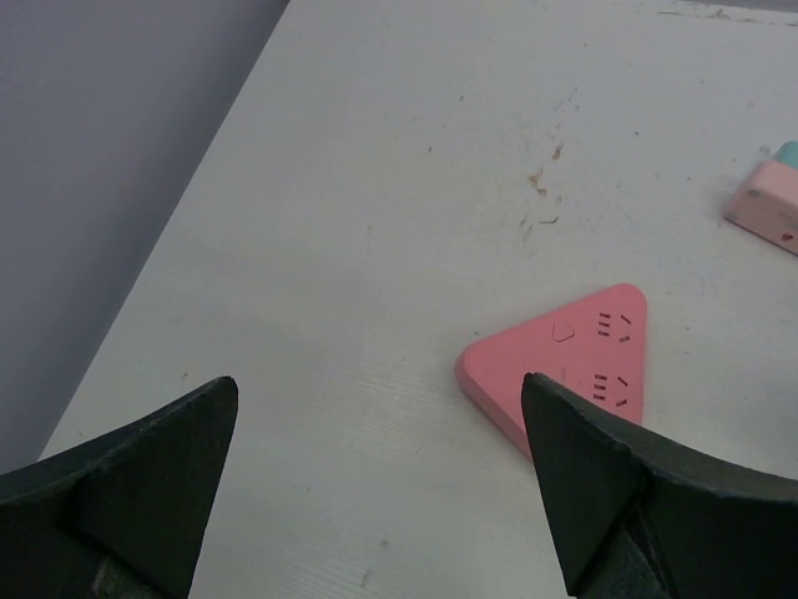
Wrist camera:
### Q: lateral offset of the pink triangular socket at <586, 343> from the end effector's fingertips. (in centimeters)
Right 12.2 cm

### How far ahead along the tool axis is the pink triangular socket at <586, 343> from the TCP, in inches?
Roughly 4.1 in

